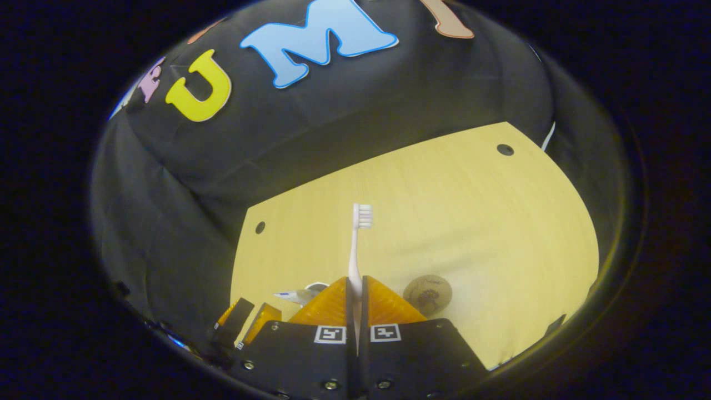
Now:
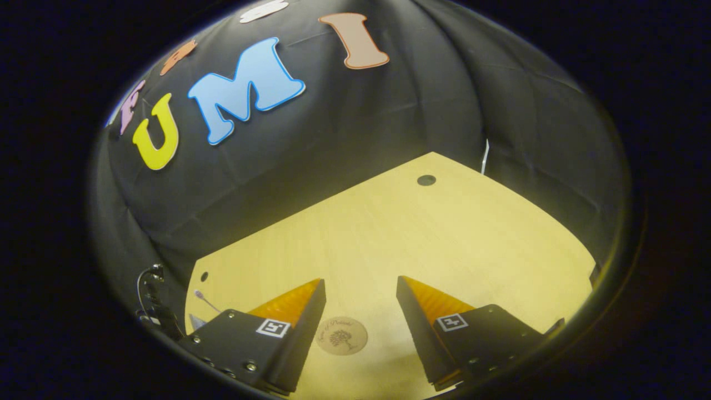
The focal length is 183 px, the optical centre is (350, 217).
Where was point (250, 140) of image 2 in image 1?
[329, 83]
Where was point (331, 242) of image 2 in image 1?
[418, 194]
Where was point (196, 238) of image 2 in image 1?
[252, 183]
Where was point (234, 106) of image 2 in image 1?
[309, 50]
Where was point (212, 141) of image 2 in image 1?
[279, 84]
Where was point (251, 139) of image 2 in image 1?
[331, 83]
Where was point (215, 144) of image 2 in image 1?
[283, 87]
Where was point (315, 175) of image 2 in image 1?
[398, 124]
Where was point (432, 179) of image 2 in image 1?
[510, 150]
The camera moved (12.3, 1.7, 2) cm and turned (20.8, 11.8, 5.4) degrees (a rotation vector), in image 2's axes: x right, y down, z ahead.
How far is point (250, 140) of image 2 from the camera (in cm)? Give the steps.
In image 1: (329, 83)
Lens distortion: too large to triangulate
Estimated depth ≈ 42.9 cm
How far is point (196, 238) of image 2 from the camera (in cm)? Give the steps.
In image 1: (252, 183)
Lens distortion: too large to triangulate
Estimated depth ≈ 63.1 cm
